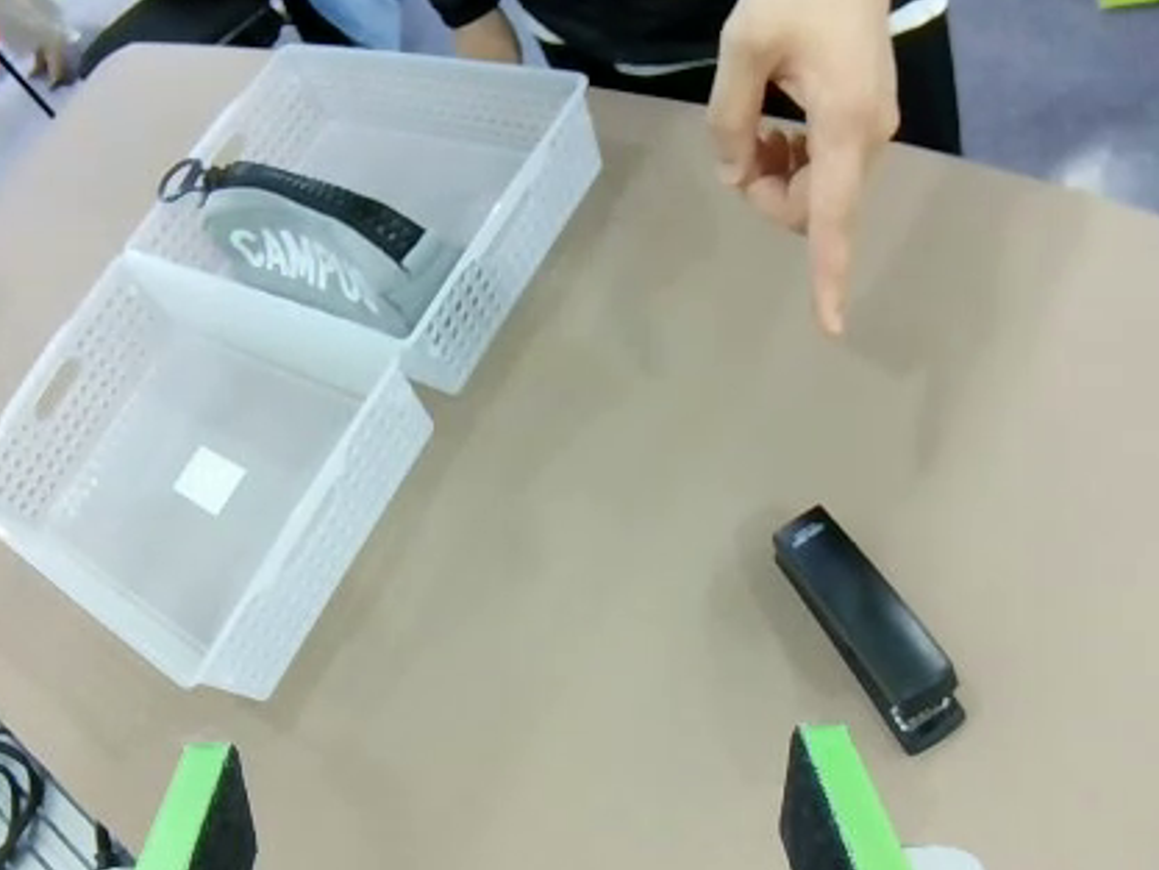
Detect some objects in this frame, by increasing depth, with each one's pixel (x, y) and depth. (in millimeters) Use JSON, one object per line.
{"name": "black stapler", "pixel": [907, 676], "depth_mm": 384}
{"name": "white plastic basket", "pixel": [490, 159], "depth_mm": 688}

